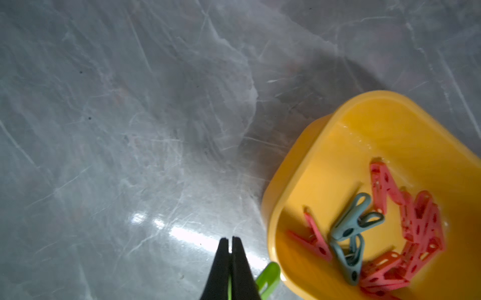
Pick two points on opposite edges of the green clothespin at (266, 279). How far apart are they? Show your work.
Real size ~ 1.1 cm
Opposite edges: (260, 274), (276, 287)
Apparent size = sqrt((276 - 260)**2 + (287 - 274)**2) = 21 px
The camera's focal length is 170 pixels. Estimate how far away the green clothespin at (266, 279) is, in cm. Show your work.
Distance from the camera = focal length * real size / apparent size = 170 * 1.1 / 21 = 8.9 cm
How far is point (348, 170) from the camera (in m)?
0.194
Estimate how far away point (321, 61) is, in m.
0.189
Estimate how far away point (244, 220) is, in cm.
19.1
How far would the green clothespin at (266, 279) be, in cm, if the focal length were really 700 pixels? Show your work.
Distance from the camera = focal length * real size / apparent size = 700 * 1.1 / 21 = 36.7 cm
